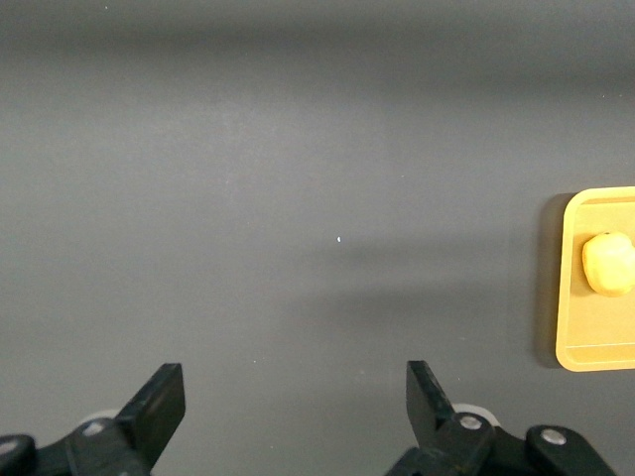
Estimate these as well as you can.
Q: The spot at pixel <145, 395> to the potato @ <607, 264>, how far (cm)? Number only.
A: 57.8
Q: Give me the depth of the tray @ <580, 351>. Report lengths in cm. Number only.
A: 56.5
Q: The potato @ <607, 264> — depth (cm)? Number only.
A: 50.3
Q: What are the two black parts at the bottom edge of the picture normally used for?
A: Gripping and picking up objects
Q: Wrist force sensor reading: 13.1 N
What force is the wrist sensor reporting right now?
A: The wrist force sensor is reporting 13.1 N.
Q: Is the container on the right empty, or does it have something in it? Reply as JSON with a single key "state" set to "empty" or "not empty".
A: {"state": "not empty"}
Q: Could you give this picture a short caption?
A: Robot gripper near a yellow tray
